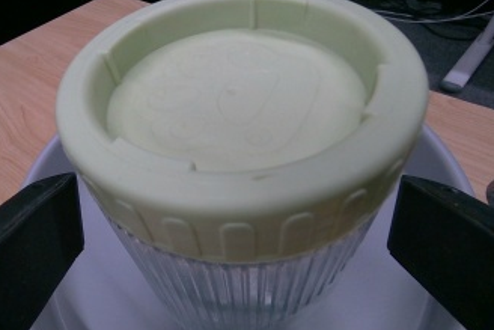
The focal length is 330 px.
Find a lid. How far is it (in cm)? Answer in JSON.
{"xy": [243, 98], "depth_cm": 7.8}
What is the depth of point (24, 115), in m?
0.33
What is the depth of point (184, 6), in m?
0.10
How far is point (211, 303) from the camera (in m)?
0.08
